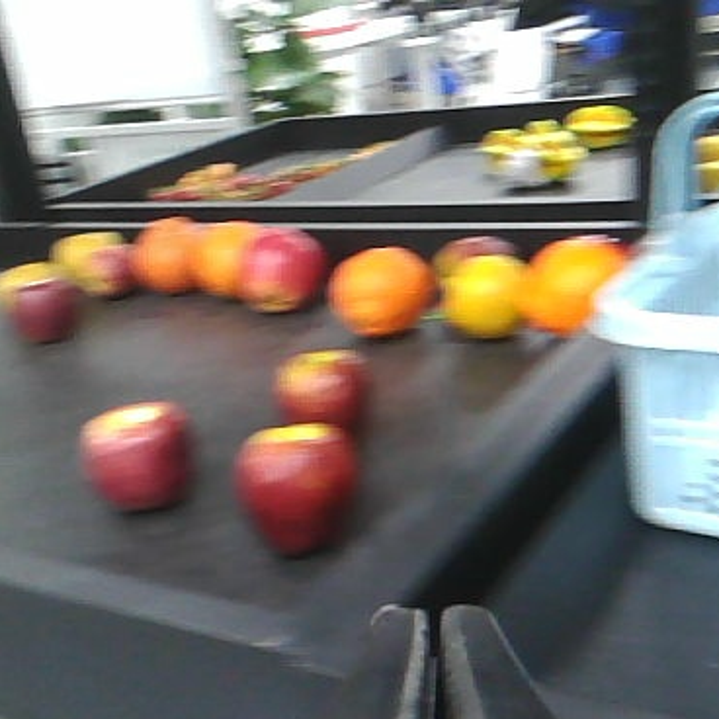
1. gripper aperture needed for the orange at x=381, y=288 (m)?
0.111
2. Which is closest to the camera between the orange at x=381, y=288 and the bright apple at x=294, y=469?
bright apple
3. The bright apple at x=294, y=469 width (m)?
0.076
